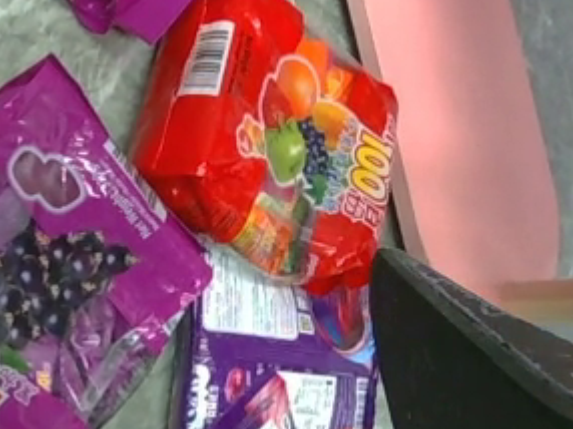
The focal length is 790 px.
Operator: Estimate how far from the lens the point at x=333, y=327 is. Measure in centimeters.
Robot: ~48.2 cm
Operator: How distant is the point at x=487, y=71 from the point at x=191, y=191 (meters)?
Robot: ~0.327 m
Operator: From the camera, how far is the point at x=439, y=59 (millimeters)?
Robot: ~582 mm
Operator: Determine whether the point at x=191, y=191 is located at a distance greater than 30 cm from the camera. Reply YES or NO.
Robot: YES
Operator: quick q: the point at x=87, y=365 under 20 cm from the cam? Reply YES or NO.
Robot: NO
